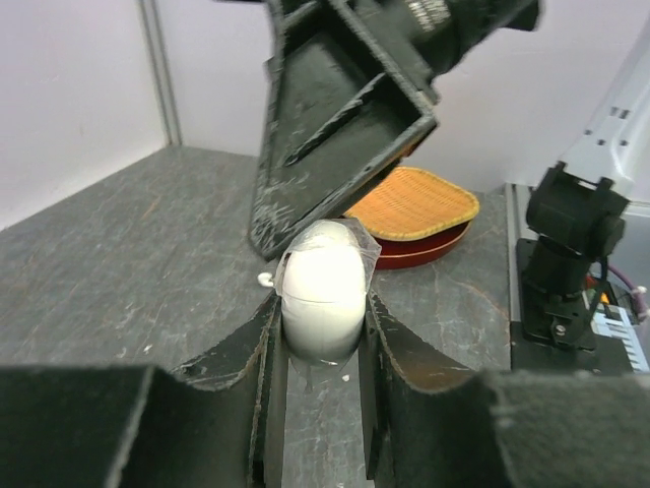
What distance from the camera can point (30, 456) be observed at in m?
0.030

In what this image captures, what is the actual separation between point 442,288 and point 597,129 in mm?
232

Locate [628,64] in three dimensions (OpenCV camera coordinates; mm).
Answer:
(281, -171, 372)

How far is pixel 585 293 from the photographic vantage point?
482mm

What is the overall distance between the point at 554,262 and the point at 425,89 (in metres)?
0.360

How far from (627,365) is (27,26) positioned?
2.919ft

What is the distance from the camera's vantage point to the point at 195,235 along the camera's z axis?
578mm

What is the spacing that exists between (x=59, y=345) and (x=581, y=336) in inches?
21.38

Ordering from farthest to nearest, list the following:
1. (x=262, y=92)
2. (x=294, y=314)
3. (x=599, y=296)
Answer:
(x=262, y=92) > (x=599, y=296) > (x=294, y=314)

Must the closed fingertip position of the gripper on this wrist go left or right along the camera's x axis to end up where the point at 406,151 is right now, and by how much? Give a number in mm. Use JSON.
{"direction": "right", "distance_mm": 32}

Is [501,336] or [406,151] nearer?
[406,151]

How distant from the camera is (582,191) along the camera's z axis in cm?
39.3

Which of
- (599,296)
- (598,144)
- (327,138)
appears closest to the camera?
(327,138)

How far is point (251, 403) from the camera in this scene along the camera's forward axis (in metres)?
0.065

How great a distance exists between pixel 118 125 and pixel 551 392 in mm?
899

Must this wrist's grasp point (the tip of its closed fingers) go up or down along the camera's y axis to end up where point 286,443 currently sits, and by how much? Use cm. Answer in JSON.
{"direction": "down", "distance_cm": 14.3}

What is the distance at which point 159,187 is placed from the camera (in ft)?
2.310

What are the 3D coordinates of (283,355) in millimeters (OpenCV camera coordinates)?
(-13, 30, 110)

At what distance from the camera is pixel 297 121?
0.490 ft

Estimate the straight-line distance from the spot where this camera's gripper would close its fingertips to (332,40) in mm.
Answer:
96

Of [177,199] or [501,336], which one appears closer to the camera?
[501,336]

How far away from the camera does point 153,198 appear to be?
2.199ft

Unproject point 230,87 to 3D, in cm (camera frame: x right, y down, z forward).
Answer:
(-20.7, -32.3, 81.5)

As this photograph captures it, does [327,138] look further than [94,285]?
No

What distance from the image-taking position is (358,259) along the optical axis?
0.403ft

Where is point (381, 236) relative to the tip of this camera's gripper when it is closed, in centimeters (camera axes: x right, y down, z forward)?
(6.9, -3.0, 38.4)

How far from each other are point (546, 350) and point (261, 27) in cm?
70.0
